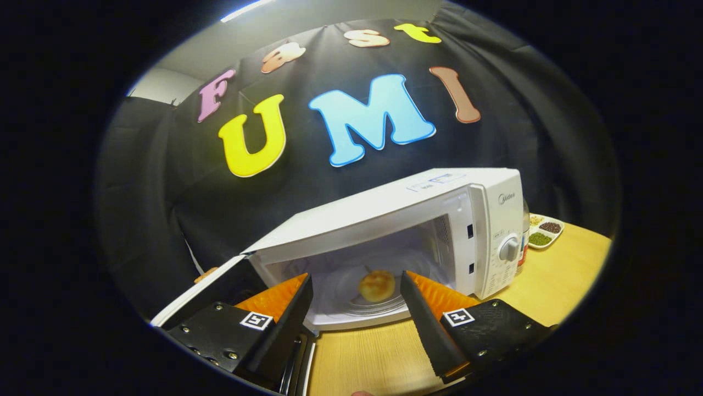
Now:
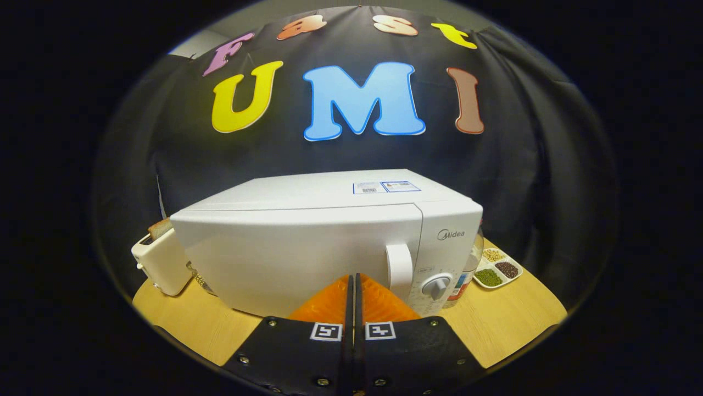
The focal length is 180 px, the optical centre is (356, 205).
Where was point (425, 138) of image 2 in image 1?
[437, 138]
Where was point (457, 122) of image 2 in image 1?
[457, 115]
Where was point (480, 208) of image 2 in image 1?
[517, 171]
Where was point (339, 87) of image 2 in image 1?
[347, 109]
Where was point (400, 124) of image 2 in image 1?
[413, 130]
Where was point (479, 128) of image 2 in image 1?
[476, 115]
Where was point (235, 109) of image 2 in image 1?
[250, 150]
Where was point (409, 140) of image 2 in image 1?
[424, 143]
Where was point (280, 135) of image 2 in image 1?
[307, 166]
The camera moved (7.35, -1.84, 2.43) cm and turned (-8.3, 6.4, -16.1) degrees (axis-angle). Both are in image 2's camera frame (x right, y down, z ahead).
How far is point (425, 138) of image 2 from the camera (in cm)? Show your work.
Same point in image 1: (437, 138)
Lens distortion: too large to triangulate
Depth: about 47.2 cm
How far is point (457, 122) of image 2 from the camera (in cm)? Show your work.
Same point in image 1: (457, 115)
Lens distortion: too large to triangulate
Depth: about 44.9 cm
